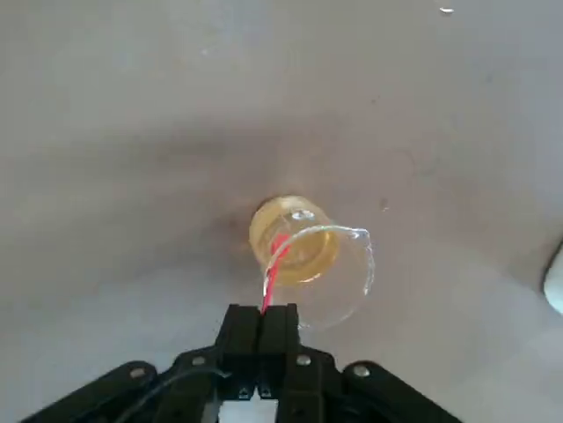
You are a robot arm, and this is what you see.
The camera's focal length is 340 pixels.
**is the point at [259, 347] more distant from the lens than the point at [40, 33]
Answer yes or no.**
No.

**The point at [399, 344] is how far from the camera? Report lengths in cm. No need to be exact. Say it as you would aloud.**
Forty-one centimetres.

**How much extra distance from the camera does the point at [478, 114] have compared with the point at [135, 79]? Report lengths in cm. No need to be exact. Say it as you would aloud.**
Nine centimetres.

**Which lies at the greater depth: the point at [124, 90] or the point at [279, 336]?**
The point at [124, 90].

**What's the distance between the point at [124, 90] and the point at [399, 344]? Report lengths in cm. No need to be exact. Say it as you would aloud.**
Thirty-nine centimetres.

